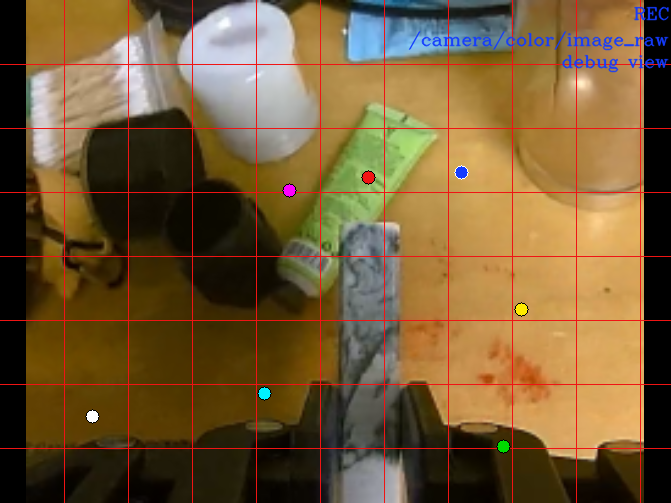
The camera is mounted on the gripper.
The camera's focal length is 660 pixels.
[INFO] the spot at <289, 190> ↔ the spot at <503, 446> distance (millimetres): 234
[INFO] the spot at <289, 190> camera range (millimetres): 315
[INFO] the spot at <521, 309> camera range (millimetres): 279
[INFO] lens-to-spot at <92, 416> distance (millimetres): 285
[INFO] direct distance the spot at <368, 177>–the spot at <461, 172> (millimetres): 47
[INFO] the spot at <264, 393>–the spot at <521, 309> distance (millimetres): 112
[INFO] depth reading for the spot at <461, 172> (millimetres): 312
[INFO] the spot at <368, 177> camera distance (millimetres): 296
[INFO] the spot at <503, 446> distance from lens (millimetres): 92
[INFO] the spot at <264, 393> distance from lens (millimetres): 270
